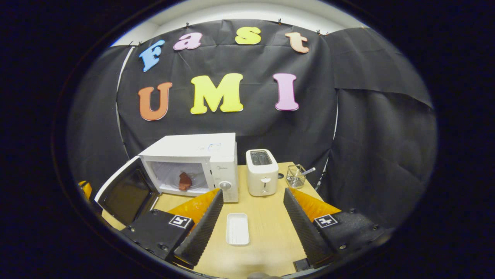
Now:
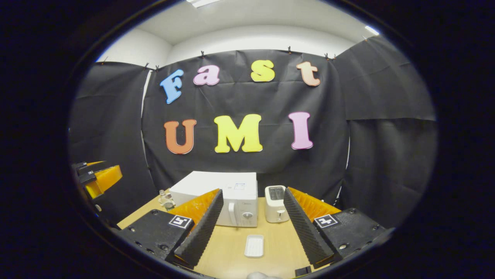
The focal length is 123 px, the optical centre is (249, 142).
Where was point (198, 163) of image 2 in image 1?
[173, 128]
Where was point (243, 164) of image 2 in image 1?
[221, 126]
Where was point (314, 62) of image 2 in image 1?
[304, 34]
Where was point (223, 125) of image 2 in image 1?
[200, 85]
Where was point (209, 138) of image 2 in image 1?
[185, 99]
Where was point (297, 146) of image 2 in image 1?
[282, 107]
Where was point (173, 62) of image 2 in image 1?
[156, 36]
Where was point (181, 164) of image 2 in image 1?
[155, 132]
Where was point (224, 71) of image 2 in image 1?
[206, 36]
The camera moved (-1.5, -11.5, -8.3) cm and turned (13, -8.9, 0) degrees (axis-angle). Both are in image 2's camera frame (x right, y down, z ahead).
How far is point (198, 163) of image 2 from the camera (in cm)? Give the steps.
Match in image 1: (173, 128)
Lens distortion: too large to triangulate
Depth by eye ≈ 92.9 cm
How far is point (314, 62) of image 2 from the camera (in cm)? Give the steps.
Match in image 1: (304, 34)
Lens distortion: too large to triangulate
Depth by eye ≈ 79.1 cm
